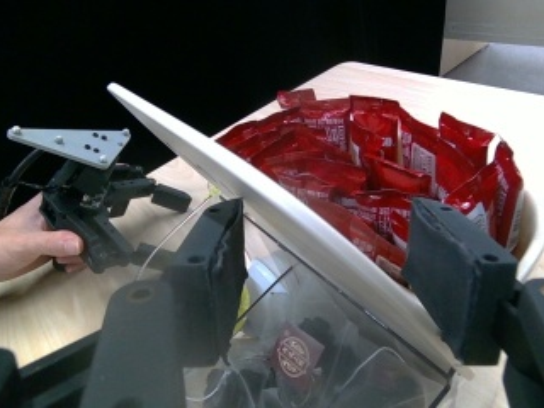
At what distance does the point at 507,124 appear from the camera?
15.14 inches

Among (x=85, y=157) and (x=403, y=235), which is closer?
(x=403, y=235)

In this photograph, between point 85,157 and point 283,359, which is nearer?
point 283,359

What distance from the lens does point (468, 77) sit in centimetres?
168.7

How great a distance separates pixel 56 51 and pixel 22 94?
3.98 inches

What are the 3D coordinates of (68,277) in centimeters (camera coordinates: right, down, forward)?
(-21.6, 7.9, 40.8)

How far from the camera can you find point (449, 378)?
0.326 ft

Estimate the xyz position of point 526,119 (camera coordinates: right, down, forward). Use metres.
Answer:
(0.276, -0.092, 0.382)

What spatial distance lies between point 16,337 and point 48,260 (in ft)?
0.254

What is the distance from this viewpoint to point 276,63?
996 millimetres

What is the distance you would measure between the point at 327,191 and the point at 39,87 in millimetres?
767

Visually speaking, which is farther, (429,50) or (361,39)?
(429,50)

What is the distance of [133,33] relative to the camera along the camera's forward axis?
77.6 centimetres

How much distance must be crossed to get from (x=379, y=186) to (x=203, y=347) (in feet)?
0.332

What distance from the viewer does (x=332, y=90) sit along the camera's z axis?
0.574 metres

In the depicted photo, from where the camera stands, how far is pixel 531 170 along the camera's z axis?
1.066 feet

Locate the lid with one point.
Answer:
(276, 199)

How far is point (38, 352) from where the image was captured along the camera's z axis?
0.338m
